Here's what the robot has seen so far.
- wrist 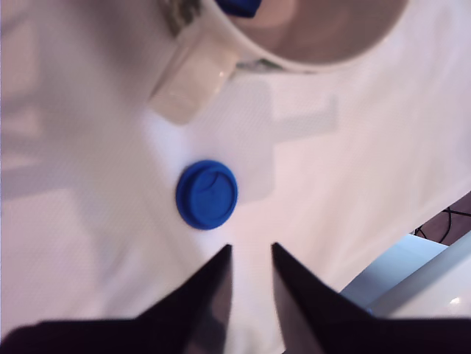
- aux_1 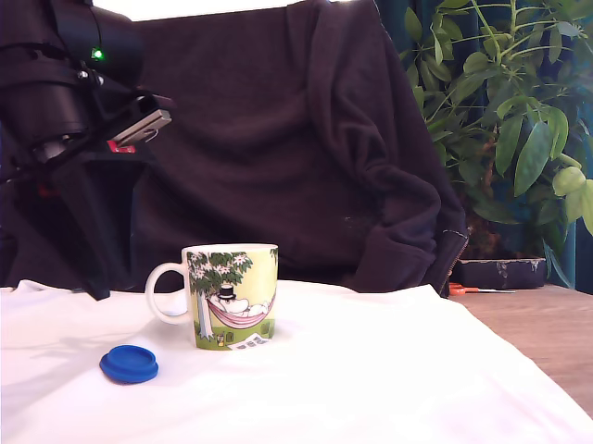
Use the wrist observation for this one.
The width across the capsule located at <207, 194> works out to 0.04 metres.
